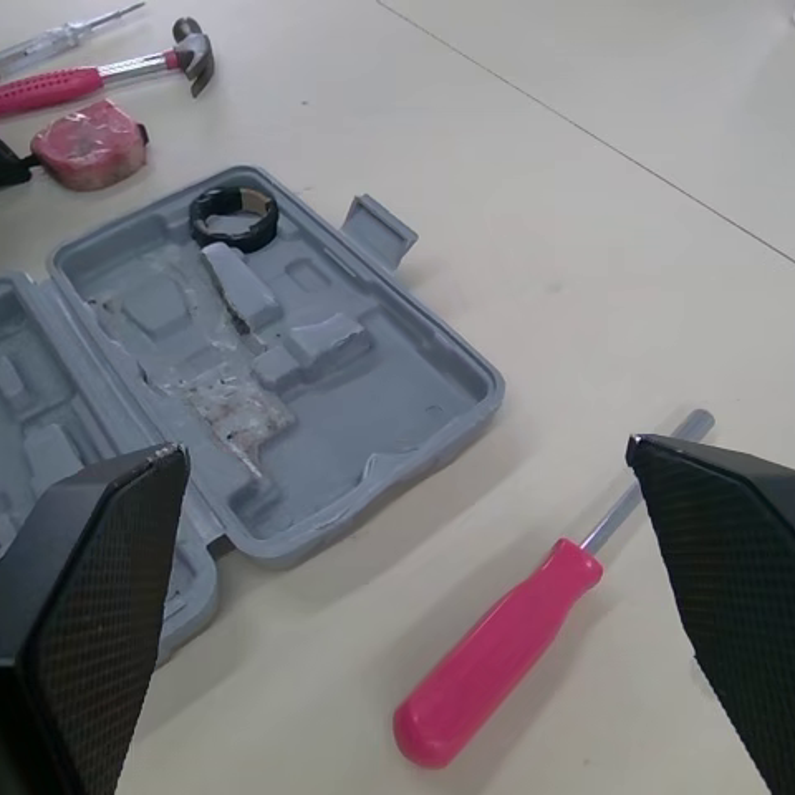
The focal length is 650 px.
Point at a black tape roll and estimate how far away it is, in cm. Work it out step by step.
Pixel: (219, 199)
Opposite edges: (191, 220), (277, 220)
Span in the image = 277 − 191 = 86 px
Physical span ≈ 4.3 cm
Distance = focal length × physical span ÷ span in the image = 650 × 4.3 ÷ 86 = 32.5 cm
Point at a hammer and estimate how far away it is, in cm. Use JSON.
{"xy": [50, 90], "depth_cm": 41.6}
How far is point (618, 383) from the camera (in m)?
0.272
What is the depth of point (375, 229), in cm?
29.1
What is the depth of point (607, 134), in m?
0.382
